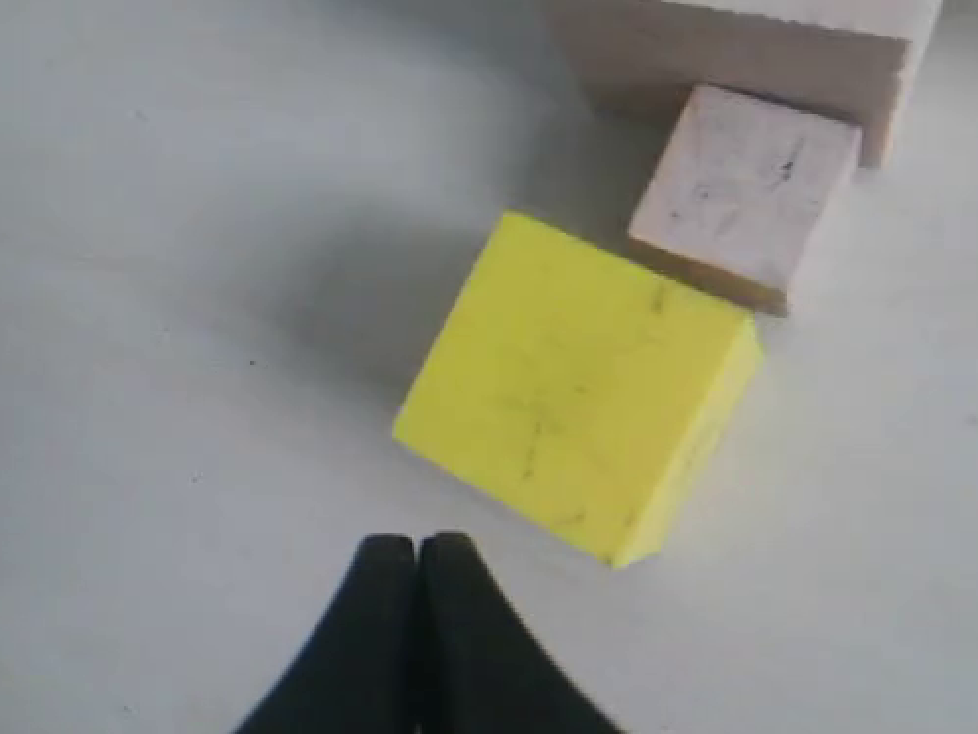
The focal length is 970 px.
gripper move toward the tiny cube located at <752, 168> (m): 0.080 to the right, 0.032 up and 0.122 forward
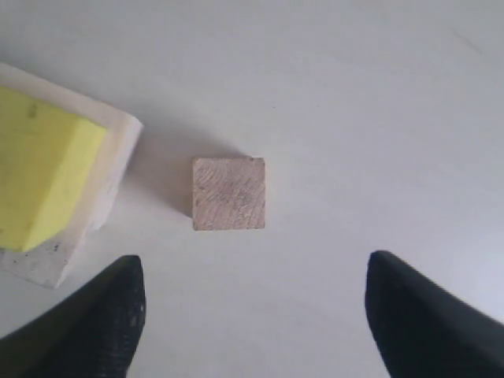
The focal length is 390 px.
gripper move toward the yellow cube located at <50, 145> (m): 0.083 to the left, 0.029 up and 0.054 forward
